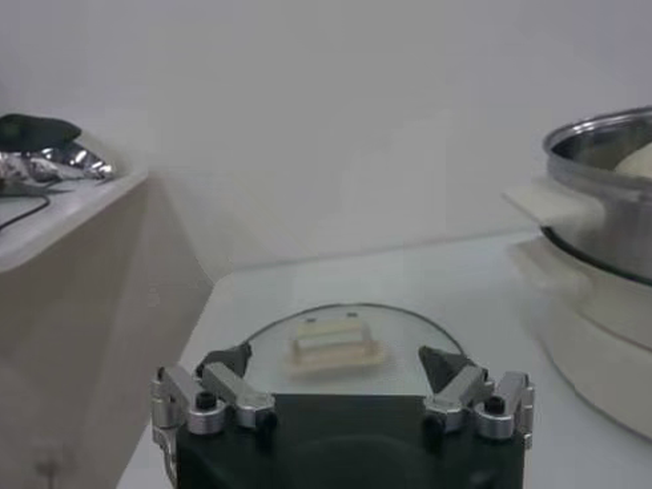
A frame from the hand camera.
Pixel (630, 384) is 0.054 m above the table.
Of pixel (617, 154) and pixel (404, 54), pixel (617, 154) is lower.
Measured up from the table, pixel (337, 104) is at 0.245 m.
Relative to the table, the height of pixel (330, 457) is 0.238 m.
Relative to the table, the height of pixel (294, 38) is 0.345 m.
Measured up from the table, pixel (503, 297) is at 0.000 m.
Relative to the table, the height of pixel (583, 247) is 0.155 m.
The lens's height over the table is 0.334 m.
